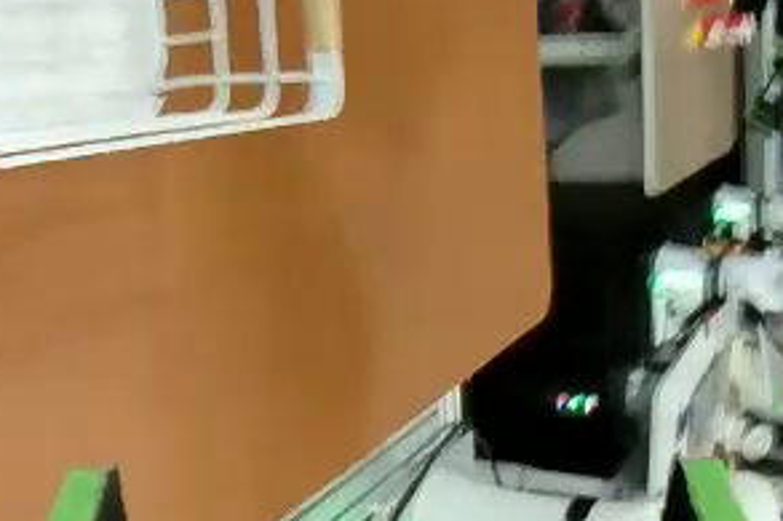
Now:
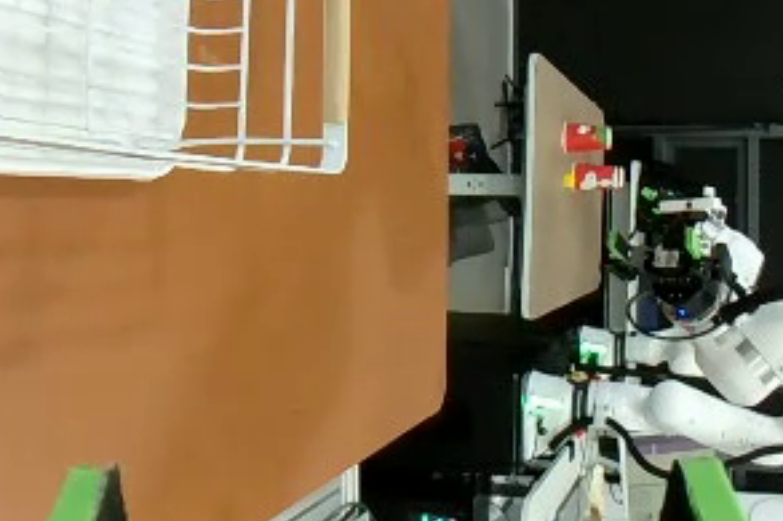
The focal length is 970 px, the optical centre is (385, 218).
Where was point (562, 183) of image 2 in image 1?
[685, 38]
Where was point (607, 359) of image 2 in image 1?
[744, 228]
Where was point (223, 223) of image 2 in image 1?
[235, 162]
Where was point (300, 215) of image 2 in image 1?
[344, 132]
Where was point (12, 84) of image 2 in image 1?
out of view
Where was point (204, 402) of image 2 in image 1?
[230, 371]
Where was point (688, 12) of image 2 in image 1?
out of view
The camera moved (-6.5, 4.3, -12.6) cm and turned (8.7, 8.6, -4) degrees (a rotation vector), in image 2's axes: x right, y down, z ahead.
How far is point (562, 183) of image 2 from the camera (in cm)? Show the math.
In image 1: (685, 38)
Lens distortion: too large to triangulate
Depth: about 237.9 cm
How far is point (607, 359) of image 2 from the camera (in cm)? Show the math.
In image 1: (744, 228)
Lens distortion: too large to triangulate
Depth: about 285.7 cm
